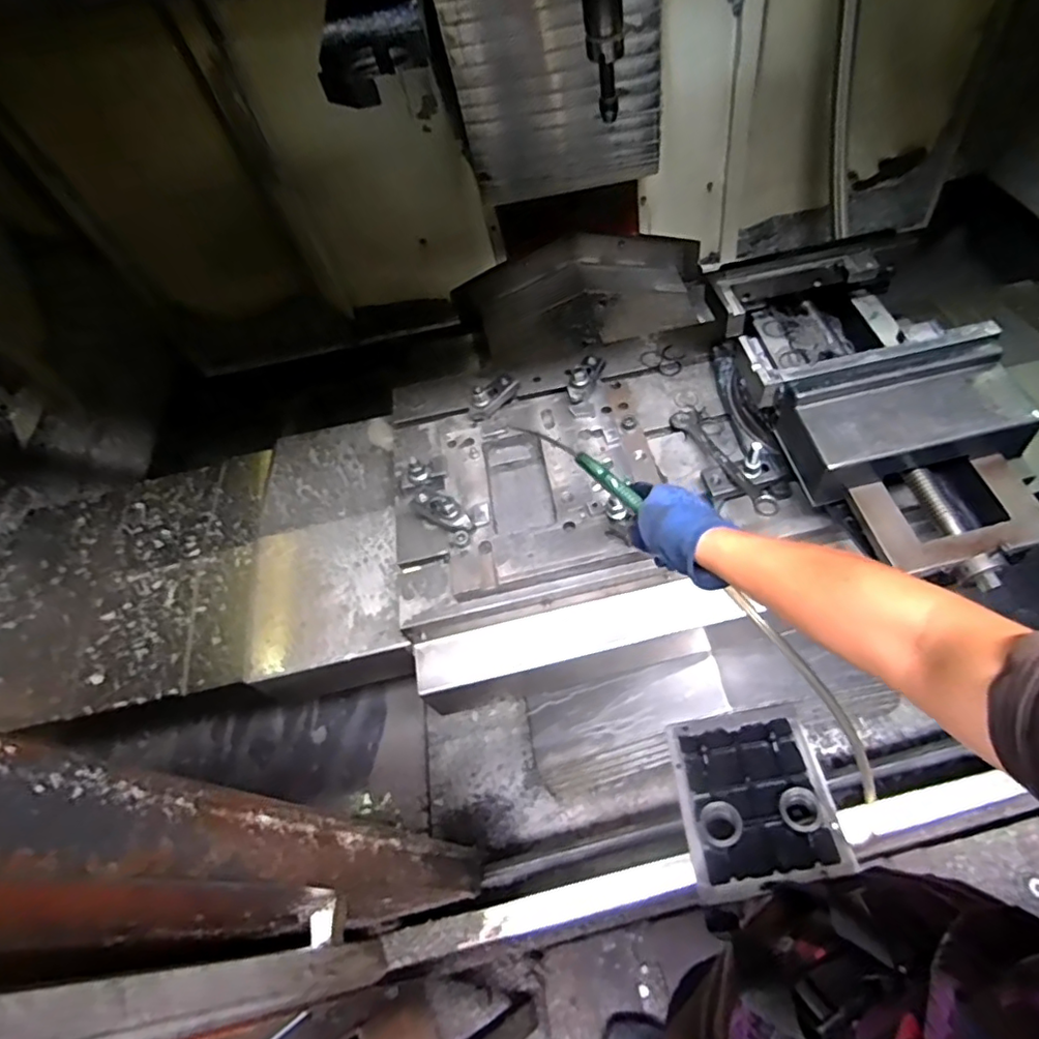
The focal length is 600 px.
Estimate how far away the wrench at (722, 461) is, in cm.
94.6
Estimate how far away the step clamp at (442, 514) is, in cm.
90.3
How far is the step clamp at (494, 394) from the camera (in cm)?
103.3
